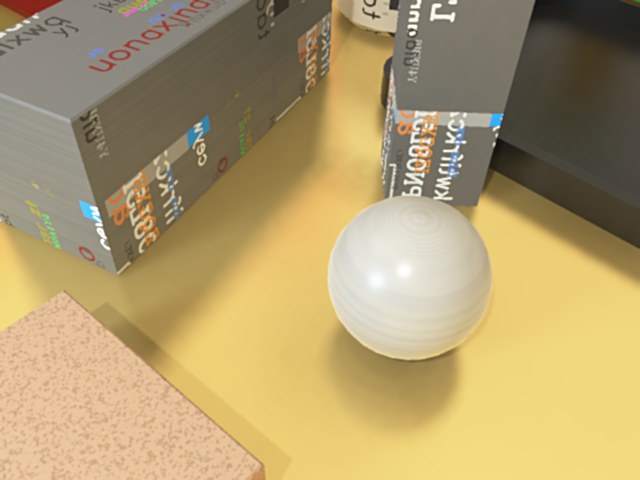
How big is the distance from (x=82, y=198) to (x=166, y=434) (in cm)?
9.7

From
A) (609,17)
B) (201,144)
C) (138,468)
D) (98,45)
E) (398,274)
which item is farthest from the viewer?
(609,17)

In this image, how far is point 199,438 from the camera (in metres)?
0.168

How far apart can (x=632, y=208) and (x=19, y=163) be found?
0.811ft

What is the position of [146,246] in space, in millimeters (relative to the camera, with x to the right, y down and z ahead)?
(-73, 3, 258)

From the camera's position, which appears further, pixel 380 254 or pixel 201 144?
pixel 201 144

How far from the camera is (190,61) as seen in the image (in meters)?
0.240

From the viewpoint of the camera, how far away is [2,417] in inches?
6.74

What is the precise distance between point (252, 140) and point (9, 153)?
0.118 m

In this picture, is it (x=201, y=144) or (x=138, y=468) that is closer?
(x=138, y=468)

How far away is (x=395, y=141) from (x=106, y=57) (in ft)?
0.388

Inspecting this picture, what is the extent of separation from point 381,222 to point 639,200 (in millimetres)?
135

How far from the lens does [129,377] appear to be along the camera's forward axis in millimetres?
181

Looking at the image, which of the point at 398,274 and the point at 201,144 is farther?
the point at 201,144

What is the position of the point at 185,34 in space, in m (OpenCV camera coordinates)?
(-0.052, -0.080, 0.238)

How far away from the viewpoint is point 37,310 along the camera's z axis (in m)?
0.198

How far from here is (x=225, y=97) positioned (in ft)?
0.895

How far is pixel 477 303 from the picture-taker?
0.194 metres

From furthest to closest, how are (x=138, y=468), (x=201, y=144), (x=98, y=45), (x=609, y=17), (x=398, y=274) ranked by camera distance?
(x=609, y=17), (x=201, y=144), (x=98, y=45), (x=398, y=274), (x=138, y=468)

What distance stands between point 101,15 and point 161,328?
0.128 meters

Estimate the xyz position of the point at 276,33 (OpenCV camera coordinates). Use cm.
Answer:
(-2.1, -9.9, 29.4)

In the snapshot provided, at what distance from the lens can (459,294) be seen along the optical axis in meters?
0.189

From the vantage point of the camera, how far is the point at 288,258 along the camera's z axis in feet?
0.845
